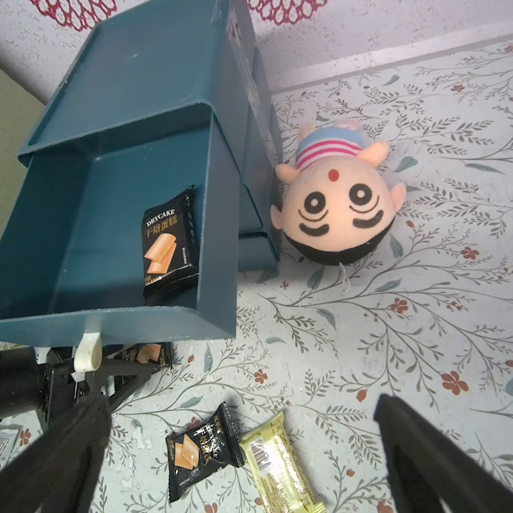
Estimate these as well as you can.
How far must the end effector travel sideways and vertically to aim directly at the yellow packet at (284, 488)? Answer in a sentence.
Lining up the fingers on the yellow packet at (284, 488) means moving them 3.7cm right and 20.5cm down.
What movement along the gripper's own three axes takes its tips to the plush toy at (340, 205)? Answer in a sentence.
The gripper-frame move from the fingertips to the plush toy at (340, 205) is 9.4cm right, 0.0cm up and 20.7cm forward.
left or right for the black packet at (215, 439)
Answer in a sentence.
Horizontally, the black packet at (215, 439) is offset from the gripper to the left.
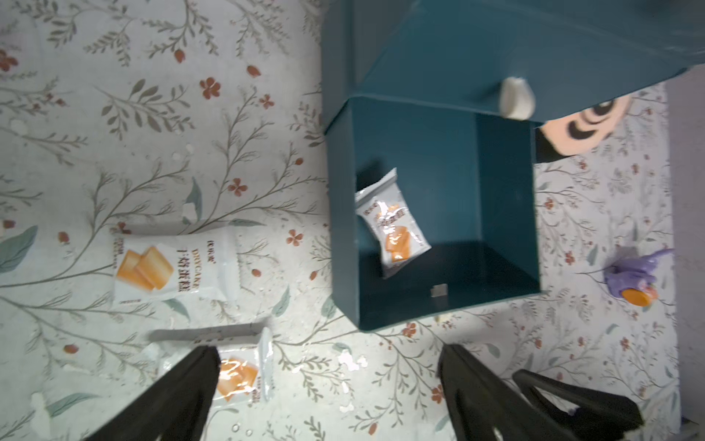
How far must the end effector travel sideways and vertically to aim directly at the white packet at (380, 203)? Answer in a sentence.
Lining up the fingers on the white packet at (380, 203) means moving them 3.8cm right and 0.4cm up.
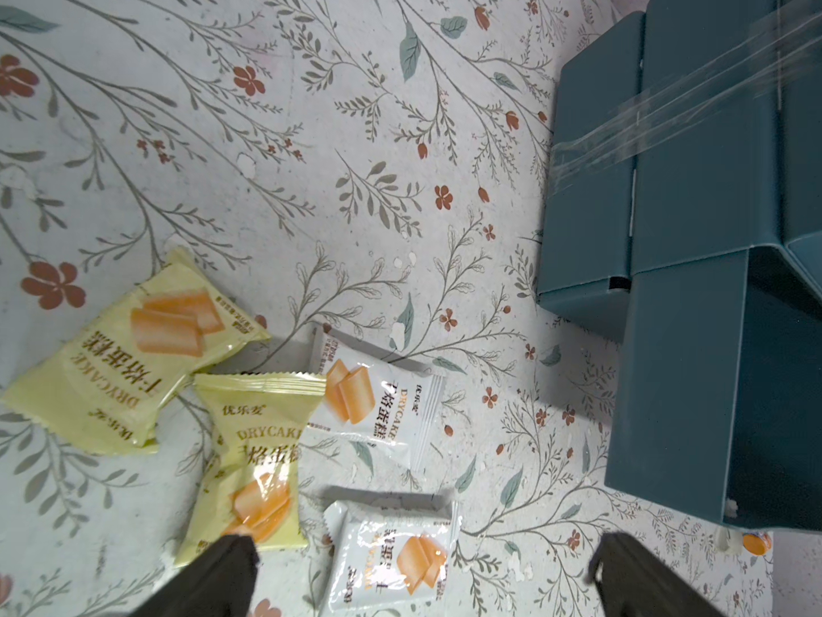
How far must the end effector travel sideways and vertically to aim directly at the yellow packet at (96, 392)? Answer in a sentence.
Lining up the fingers on the yellow packet at (96, 392) means moving them 12.4cm left and 0.9cm up.
